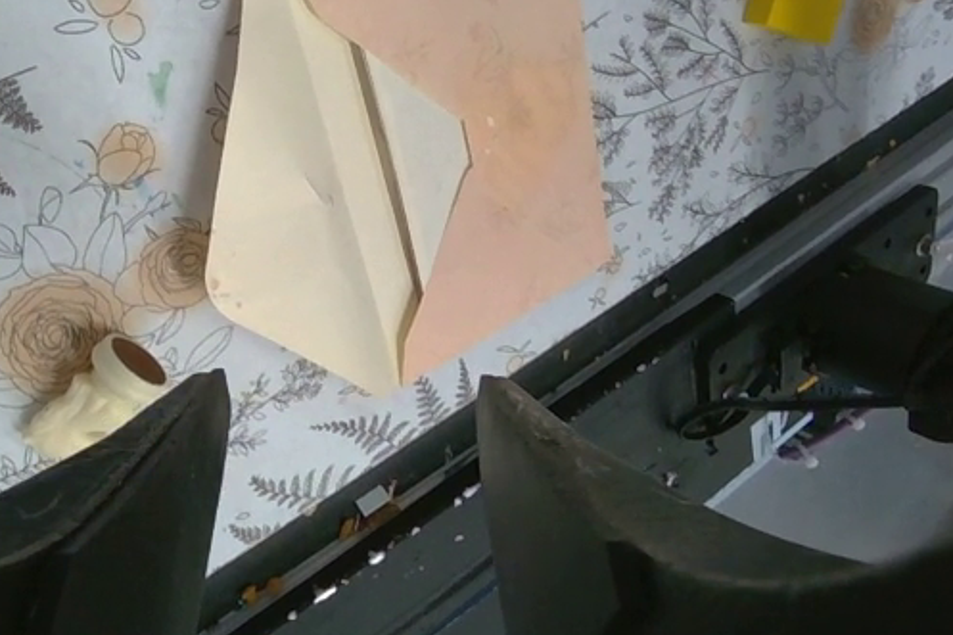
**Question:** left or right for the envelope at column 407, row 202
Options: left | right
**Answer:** right

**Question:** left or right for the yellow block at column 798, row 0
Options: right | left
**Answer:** right

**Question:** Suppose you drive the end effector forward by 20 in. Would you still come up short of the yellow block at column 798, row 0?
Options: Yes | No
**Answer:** No

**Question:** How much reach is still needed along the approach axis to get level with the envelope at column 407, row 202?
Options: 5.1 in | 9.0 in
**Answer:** 5.1 in

